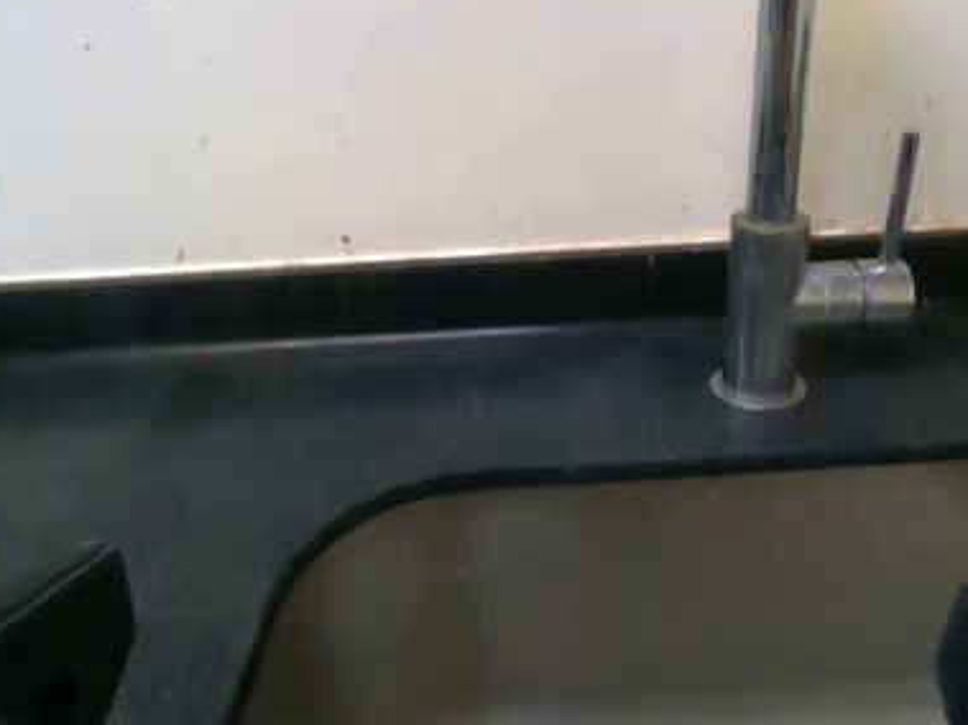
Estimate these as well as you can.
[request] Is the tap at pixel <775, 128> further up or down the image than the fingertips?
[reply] Up.
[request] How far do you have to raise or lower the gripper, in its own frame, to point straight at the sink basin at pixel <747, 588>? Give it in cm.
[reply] Down 23.4cm.
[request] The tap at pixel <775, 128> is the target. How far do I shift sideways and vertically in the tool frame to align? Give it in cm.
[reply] Right 10.1cm, down 2.7cm.
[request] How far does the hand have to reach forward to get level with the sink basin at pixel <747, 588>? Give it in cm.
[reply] 22.7cm.
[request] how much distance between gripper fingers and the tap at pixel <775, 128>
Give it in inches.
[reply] 12.5in.
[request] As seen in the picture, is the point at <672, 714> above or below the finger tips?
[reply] Below.
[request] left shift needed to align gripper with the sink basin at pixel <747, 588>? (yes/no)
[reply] No.
